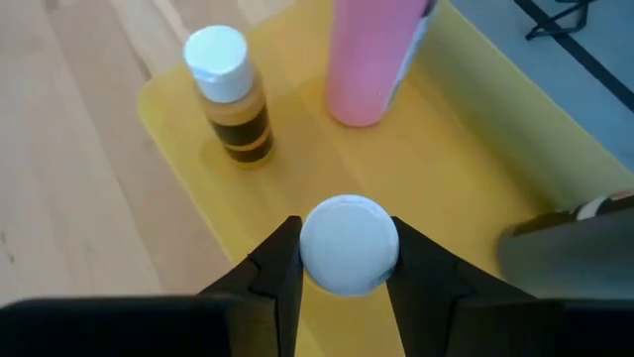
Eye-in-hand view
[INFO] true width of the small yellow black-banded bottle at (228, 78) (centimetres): 3.1
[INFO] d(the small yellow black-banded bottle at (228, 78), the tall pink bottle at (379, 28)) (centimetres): 7.2
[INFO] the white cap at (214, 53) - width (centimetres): 2.4
